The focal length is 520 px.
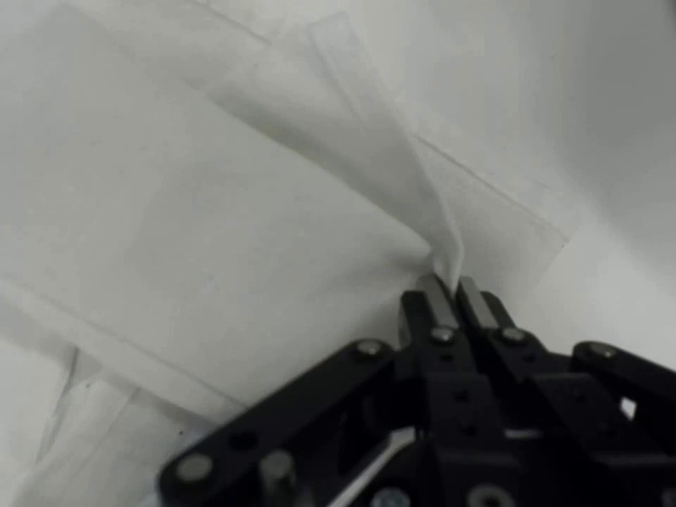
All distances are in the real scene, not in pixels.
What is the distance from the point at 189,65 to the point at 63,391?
0.121 metres

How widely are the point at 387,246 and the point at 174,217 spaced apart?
0.235 feet

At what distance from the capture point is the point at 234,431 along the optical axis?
0.309ft

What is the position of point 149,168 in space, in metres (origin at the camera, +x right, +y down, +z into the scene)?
(-0.061, -0.027, 0.168)

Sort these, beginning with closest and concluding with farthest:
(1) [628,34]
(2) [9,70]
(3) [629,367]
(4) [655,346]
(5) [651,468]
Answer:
(5) [651,468], (3) [629,367], (2) [9,70], (1) [628,34], (4) [655,346]

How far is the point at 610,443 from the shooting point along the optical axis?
0.283 feet

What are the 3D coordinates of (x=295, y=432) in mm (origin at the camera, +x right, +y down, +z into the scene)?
(-8, 32, 94)

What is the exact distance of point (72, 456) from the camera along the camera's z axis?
182 mm

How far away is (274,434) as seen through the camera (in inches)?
3.69

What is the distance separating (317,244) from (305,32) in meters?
0.070

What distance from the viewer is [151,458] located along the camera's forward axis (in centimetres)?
18.5

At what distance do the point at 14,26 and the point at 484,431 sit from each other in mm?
185

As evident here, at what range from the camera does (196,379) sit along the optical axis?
172 millimetres

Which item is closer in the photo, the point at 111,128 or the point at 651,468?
the point at 651,468

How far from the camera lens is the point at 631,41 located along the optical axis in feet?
0.663

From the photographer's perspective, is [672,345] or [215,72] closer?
[215,72]

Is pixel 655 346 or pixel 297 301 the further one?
pixel 655 346

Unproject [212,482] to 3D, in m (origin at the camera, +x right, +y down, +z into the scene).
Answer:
(-0.020, 0.037, 0.083)

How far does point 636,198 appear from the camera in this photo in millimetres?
216

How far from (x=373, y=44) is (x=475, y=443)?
5.90 inches

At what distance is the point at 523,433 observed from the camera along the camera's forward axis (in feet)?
0.340

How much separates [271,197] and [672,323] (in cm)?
18.9

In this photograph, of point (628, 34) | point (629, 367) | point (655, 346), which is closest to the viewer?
point (629, 367)
